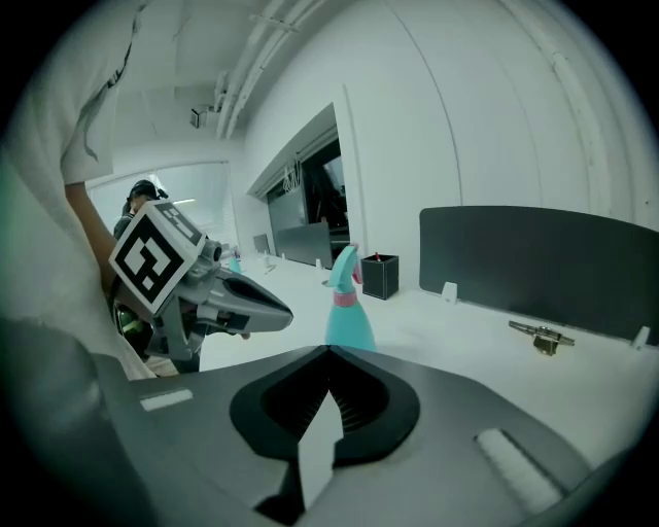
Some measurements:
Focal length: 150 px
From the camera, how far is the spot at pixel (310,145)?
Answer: Roughly 1075 mm
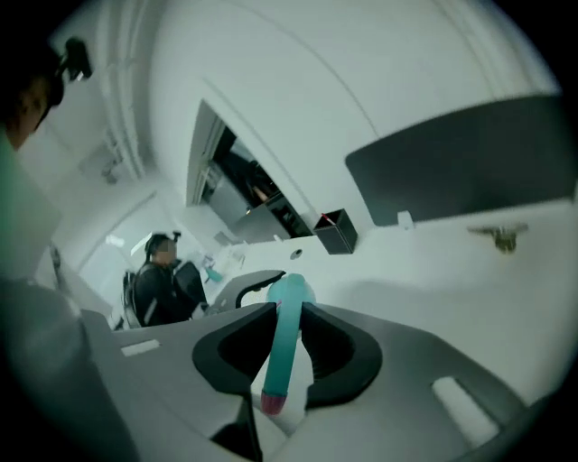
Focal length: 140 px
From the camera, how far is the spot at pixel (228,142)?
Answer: Roughly 1038 mm
